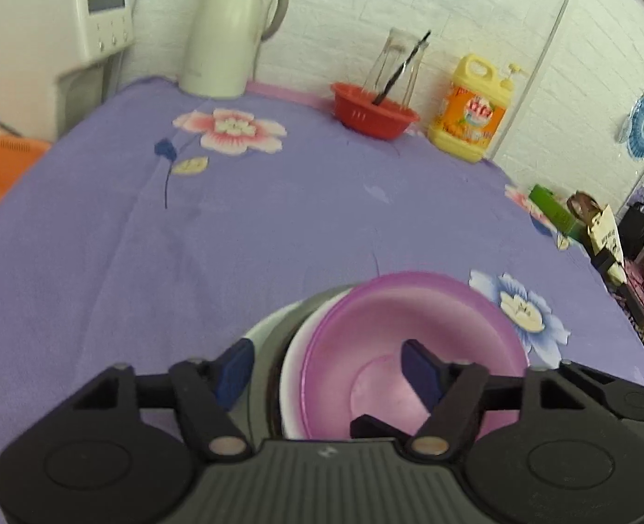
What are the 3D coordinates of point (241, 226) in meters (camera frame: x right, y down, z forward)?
(-0.069, -0.030, 0.291)

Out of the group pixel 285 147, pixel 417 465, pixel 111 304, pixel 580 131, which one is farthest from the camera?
pixel 580 131

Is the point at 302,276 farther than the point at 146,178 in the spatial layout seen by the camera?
No

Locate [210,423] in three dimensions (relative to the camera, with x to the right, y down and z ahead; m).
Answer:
(-0.025, 0.035, 0.067)

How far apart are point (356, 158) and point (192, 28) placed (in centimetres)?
37.5

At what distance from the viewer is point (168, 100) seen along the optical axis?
47.2 centimetres

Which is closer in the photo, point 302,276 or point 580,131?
point 302,276

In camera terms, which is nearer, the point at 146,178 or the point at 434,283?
the point at 434,283

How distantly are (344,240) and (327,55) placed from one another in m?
0.521

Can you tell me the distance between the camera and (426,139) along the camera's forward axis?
73.4 centimetres

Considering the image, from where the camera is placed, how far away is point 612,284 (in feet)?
2.353

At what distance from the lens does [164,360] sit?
0.179 meters

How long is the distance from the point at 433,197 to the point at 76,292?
44.8cm

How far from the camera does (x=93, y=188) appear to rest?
26.5 centimetres

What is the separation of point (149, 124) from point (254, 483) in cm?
46.1

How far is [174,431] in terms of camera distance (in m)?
0.147

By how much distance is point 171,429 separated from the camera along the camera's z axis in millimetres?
147

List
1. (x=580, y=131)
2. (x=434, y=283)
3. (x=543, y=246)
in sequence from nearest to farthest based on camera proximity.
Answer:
(x=434, y=283) → (x=543, y=246) → (x=580, y=131)

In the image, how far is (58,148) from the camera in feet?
0.960

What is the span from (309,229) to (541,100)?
84.7 centimetres

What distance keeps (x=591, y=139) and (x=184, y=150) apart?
1.172 meters

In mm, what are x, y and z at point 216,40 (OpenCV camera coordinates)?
(-180, -370, 474)

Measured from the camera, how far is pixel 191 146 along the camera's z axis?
373 millimetres
